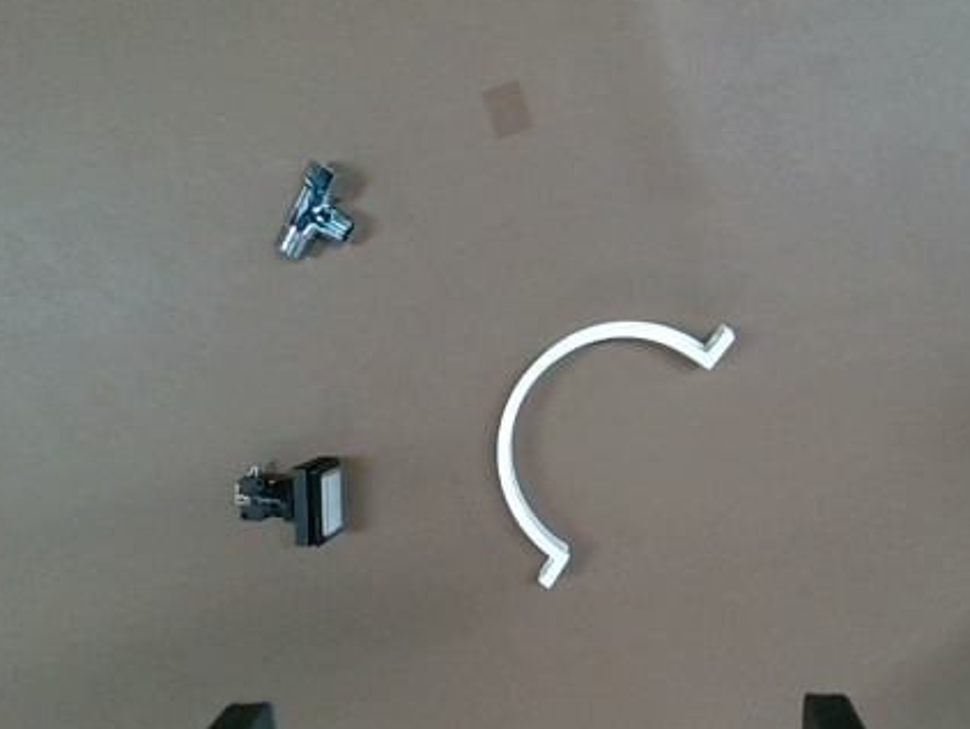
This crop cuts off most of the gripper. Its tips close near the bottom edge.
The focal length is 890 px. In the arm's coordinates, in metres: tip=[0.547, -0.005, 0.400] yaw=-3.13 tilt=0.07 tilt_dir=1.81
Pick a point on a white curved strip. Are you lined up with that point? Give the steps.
White curved strip: at (509, 440)
Going straight down, the gripper lands at: (574, 380)
Offset right in the picture ≈ -0.042 m
Offset up in the picture ≈ -0.036 m
Picture right, in the arm's axes = (cos(yaw), sin(yaw)) = (cos(-3.13), sin(-3.13)) = (-1.000, -0.012)
Picture up, in the arm's axes = (-sin(yaw), cos(yaw)) = (0.012, -1.000)
Move = offset right * picture right + offset up * picture up = -0.042 * (-1.000, -0.012) + (-0.036) * (0.012, -1.000) = (0.042, 0.037) m
Target = tip + move = (0.547, -0.005) + (0.042, 0.037) = (0.589, 0.032) m
Length of the move = sqrt(0.042^2 + 0.037^2) = 0.056 m
Lined up (within 0.02 m)? 0.056 >= 0.02, so no
